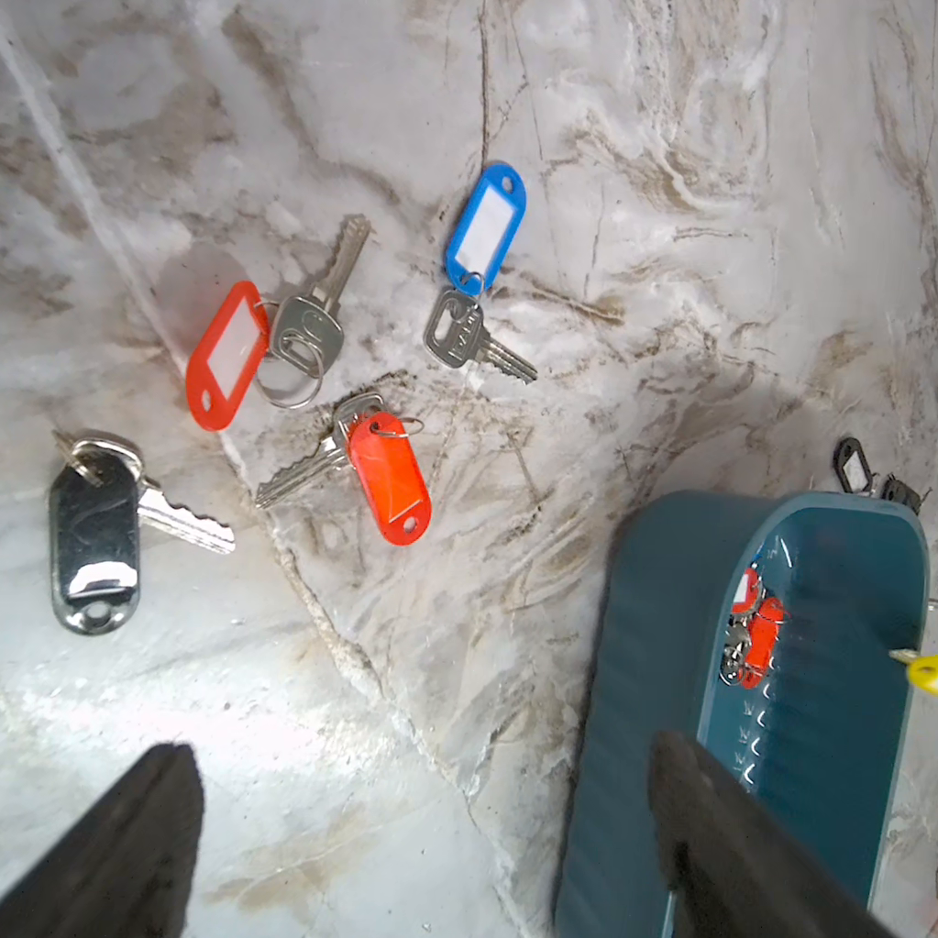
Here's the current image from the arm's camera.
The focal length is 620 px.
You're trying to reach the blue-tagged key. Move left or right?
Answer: Going by the photo, right.
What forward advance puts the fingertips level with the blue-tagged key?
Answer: Looks like 17.2 centimeters.
